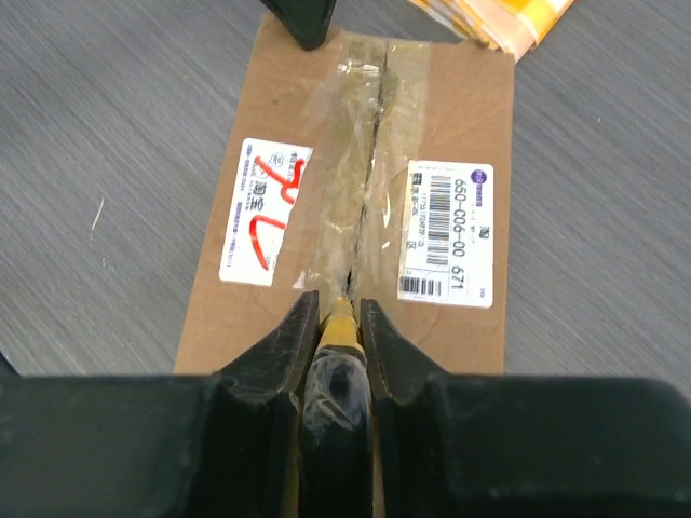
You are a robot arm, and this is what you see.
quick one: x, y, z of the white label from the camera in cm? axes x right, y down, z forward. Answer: (4.9, -1.2, 20.8)
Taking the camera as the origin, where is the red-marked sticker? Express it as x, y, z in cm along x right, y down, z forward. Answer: (-4.0, -2.3, 20.6)
